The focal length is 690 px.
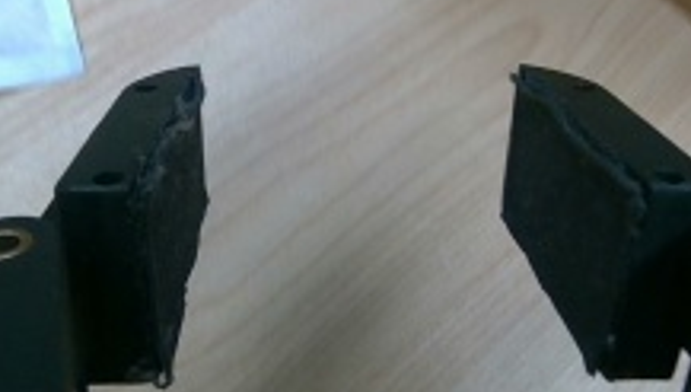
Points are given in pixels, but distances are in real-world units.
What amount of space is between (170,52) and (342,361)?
0.075m

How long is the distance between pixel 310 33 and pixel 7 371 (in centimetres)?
11.2

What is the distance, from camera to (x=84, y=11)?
0.151m

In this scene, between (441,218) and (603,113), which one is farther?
(441,218)

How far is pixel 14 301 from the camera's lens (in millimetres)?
64

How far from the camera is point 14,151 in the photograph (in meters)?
0.140

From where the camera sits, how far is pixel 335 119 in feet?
0.486

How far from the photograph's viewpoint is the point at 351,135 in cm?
14.8

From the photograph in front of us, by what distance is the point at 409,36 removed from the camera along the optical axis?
156mm

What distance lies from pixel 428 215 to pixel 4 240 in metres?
0.089

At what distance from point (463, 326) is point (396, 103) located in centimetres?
4.9

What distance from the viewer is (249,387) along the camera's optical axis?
13.1cm

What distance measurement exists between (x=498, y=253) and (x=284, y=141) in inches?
1.94

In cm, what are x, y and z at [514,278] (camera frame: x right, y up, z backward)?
(3.4, -1.6, -14.2)

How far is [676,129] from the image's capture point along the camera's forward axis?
0.507 ft

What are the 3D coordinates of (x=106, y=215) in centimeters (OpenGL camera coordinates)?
(-2.6, -0.2, -7.4)

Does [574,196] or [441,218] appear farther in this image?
[441,218]

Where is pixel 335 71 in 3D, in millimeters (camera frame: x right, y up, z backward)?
(-2, 28, -152)

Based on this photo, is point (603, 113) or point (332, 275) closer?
point (603, 113)

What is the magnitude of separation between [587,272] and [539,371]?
0.059 meters

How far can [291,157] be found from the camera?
0.475 feet
